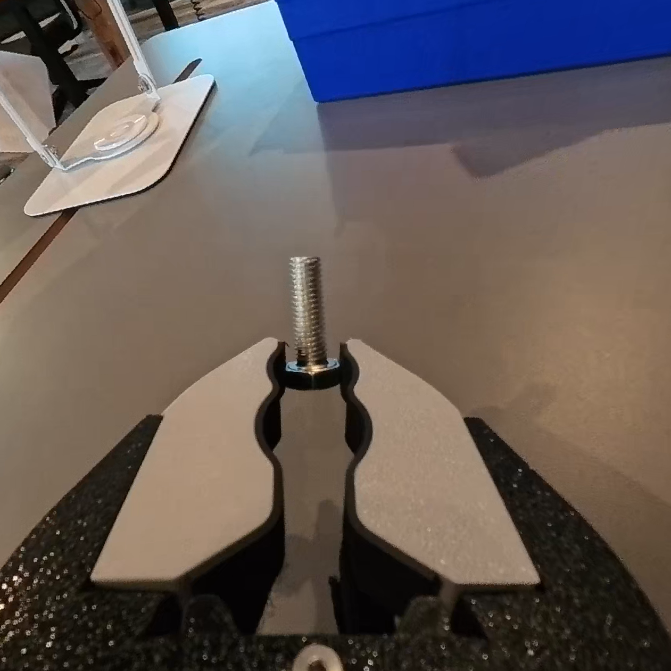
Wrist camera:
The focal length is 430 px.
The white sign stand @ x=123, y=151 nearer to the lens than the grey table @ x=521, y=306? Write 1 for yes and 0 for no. 0
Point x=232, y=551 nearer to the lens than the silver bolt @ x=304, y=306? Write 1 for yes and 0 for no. 1
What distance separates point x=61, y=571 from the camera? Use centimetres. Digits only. 5.8
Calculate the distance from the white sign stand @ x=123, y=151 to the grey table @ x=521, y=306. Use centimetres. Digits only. 41.9
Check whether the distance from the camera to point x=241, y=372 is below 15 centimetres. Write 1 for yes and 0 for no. 1
